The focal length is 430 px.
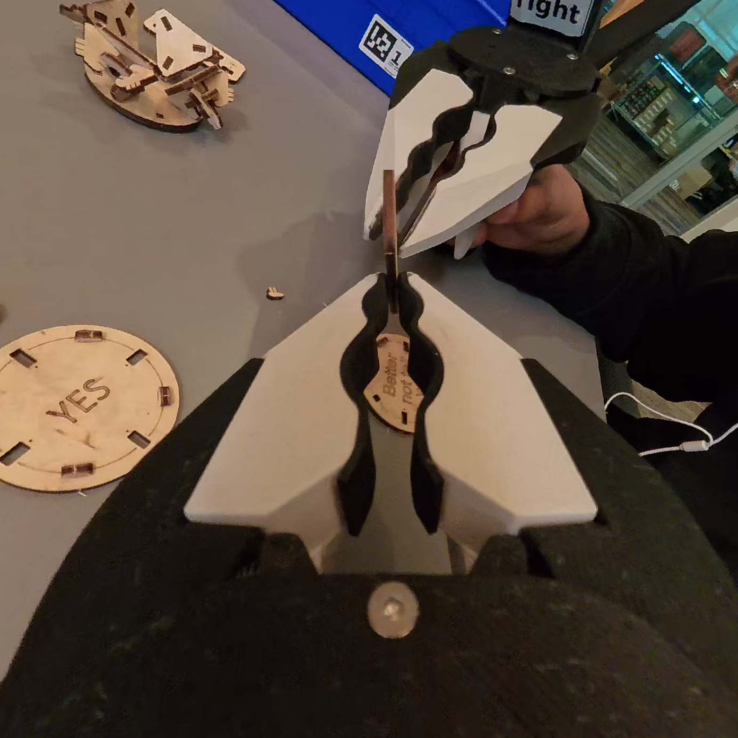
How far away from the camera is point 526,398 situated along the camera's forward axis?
0.084 metres

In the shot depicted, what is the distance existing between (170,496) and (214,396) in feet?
0.073

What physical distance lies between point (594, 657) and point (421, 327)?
0.071 meters

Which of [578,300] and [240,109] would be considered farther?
[578,300]

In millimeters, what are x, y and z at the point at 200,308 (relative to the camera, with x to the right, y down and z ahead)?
(-68, -26, 176)

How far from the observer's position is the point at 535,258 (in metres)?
0.295

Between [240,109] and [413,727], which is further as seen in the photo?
[240,109]

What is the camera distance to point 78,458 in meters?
0.133

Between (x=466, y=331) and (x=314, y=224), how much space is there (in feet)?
0.524

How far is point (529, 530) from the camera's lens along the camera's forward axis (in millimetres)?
65

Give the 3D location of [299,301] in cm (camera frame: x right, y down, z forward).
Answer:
(-3.3, -3.3, 20.4)

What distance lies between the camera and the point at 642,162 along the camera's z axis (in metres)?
4.400

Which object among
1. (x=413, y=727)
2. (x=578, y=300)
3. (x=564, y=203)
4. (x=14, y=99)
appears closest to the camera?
(x=413, y=727)

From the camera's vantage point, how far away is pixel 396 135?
0.506 ft

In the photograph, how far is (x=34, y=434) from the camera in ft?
0.427

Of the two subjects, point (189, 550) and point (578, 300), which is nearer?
point (189, 550)

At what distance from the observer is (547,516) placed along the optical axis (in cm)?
6.6

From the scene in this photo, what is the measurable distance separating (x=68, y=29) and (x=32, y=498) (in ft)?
0.738

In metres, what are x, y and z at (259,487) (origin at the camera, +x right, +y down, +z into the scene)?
(-0.017, 0.018, 0.072)

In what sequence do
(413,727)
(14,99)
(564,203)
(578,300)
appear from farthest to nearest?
(578,300)
(564,203)
(14,99)
(413,727)

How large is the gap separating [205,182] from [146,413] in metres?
0.122

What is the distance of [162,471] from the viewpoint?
0.076 m

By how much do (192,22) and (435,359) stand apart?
30.3 centimetres
